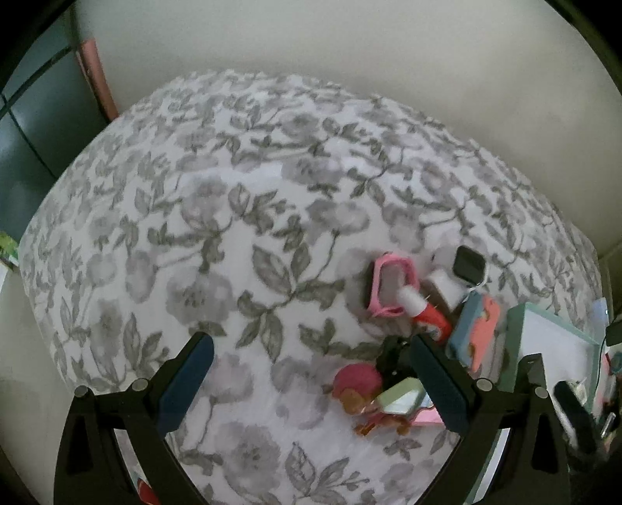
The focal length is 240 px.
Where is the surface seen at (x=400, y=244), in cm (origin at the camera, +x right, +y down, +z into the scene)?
(9.3, -2.3, 23.3)

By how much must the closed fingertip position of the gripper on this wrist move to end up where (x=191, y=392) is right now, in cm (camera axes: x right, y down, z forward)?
(-4.8, 1.7, -5.2)

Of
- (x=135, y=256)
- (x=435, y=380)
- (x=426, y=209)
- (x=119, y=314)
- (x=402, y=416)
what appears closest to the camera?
(x=435, y=380)

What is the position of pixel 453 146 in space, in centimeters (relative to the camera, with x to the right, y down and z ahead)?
(24.3, -20.4, 31.4)

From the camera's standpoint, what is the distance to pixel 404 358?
160 millimetres

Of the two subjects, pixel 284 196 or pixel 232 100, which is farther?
pixel 232 100

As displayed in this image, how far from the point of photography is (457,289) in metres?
0.19

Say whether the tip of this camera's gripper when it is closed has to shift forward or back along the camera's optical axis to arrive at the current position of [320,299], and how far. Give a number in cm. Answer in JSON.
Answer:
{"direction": "forward", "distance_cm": 7.8}

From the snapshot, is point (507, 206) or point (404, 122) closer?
point (507, 206)

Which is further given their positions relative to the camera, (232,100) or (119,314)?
(232,100)

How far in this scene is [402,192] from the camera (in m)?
0.26

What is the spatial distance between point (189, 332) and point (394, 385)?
0.17 metres

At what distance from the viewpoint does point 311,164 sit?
0.27m

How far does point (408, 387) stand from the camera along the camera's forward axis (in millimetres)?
140

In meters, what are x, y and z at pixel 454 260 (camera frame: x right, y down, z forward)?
(0.129, -0.006, 0.185)

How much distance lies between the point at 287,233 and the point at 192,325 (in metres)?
0.13

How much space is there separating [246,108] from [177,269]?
11.91 inches

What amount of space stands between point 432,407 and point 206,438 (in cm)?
18.6

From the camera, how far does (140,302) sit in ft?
0.65

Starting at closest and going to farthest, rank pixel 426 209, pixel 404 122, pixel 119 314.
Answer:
pixel 119 314
pixel 426 209
pixel 404 122

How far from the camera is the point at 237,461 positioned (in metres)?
0.15

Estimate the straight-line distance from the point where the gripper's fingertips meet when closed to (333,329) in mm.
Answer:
73

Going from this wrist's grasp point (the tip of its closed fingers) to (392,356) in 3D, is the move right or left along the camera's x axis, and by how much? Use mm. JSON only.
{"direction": "right", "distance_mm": 61}

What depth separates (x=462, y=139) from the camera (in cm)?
32.7

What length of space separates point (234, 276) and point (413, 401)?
0.18 m

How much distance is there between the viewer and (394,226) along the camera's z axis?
0.24 m

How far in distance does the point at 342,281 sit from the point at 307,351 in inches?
2.75
